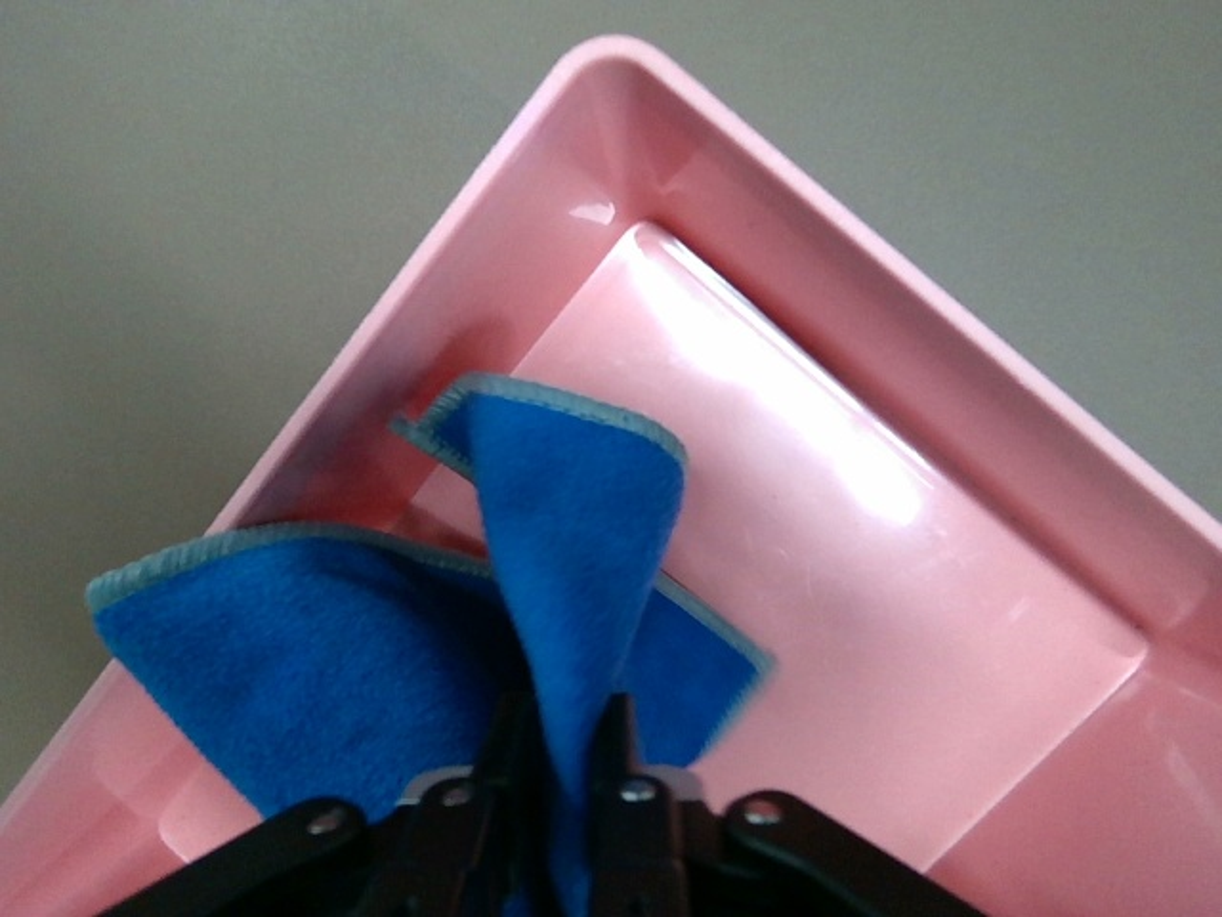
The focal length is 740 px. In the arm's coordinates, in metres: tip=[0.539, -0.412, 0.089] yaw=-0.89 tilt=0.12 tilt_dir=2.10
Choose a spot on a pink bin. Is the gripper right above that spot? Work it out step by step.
Pink bin: at (978, 591)
Going straight down, the gripper lands at: (566, 730)
Offset right in the picture: about 0.124 m
Offset up in the picture: about 0.005 m
Picture right, in the arm's axes = (cos(yaw), sin(yaw)) = (cos(-0.89), sin(-0.89)) = (0.629, -0.777)
Picture up, in the arm's axes = (-sin(yaw), cos(yaw)) = (0.777, 0.629)
Move = offset right * picture right + offset up * picture up = 0.124 * (0.629, -0.777) + 0.005 * (0.777, 0.629) = (0.082, -0.093) m
New position = tip + move = (0.539, -0.412) + (0.082, -0.093) = (0.621, -0.505) m
Distance to move = sqrt(0.082^2 + (-0.093)^2) = 0.124 m
Lined up (within 0.02 m)? 0.124 >= 0.02, so no
